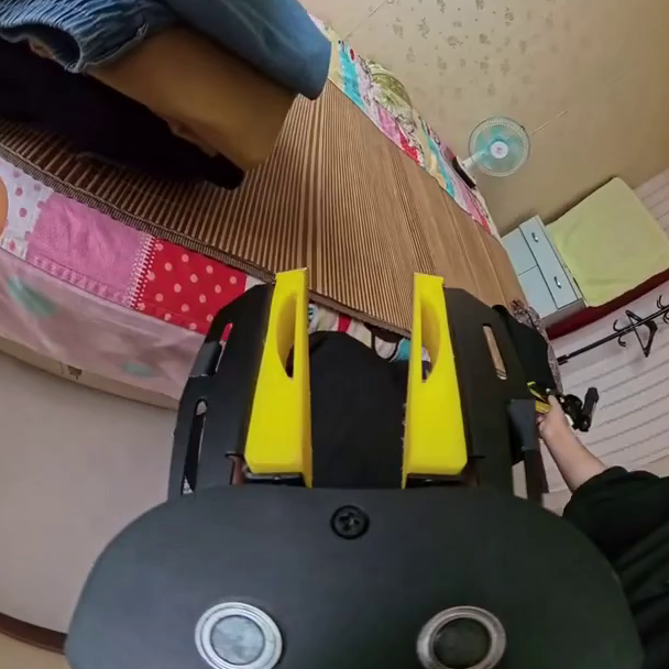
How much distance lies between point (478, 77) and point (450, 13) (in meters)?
0.432

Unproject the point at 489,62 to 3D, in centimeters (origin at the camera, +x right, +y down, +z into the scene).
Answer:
(87.0, -153.1, 116.9)

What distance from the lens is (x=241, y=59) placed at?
0.206 metres

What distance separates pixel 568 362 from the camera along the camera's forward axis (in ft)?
7.355

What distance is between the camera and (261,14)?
180 mm

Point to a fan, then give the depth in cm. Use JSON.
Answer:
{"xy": [497, 146], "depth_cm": 138.8}

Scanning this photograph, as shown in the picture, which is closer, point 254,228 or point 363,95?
point 254,228

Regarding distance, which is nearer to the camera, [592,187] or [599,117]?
[599,117]

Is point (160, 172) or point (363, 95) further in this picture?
point (363, 95)

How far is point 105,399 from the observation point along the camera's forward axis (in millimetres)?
707

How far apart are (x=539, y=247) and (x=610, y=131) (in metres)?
1.150

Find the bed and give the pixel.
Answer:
[52,226]

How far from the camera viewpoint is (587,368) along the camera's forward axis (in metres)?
2.105

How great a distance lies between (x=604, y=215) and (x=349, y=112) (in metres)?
2.465

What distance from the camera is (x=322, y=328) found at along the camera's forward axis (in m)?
0.422

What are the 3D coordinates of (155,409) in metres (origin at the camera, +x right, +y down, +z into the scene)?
(-0.501, 0.225, 0.797)

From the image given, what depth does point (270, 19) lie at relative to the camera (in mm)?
189

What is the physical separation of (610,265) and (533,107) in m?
1.382

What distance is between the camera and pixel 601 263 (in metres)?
1.843
